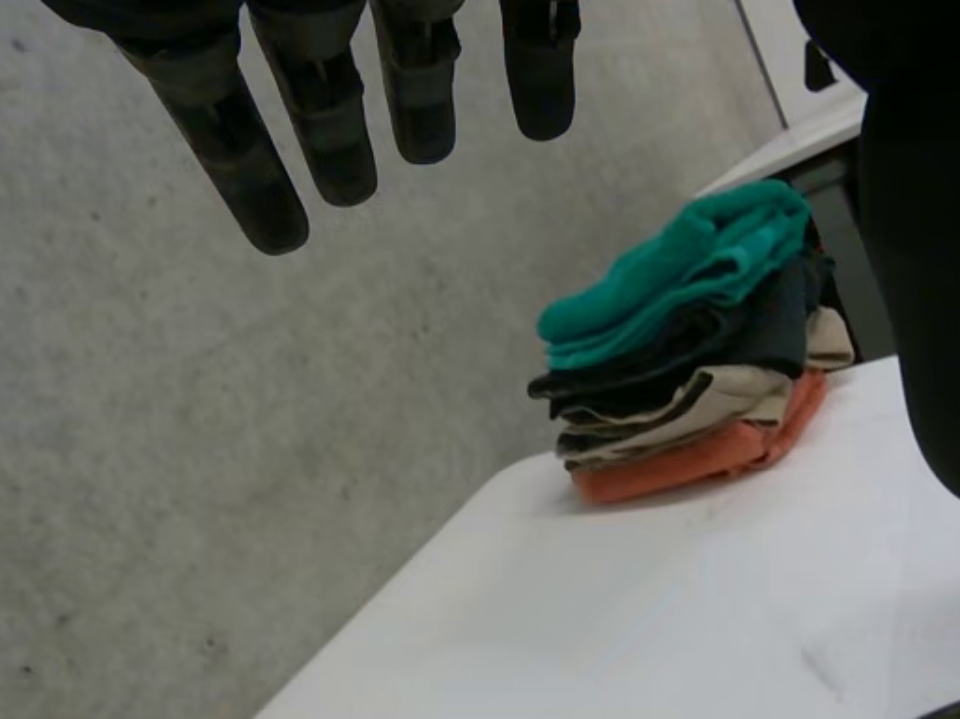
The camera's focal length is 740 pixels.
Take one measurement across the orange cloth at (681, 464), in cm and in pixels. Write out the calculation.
True size ≈ 21.8 cm
Edge pixels: (595, 502), (818, 406)
Size in the image = √((818 − 595)² + (502 − 406)²) = 243 px
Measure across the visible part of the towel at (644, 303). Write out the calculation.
True size ≈ 25.5 cm
Edge pixels: (555, 369), (797, 193)
Size in the image = √((797 − 555)² + (369 − 193)²) = 299 px
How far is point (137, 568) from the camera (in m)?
0.604
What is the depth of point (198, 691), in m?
0.620
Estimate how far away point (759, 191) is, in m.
0.611
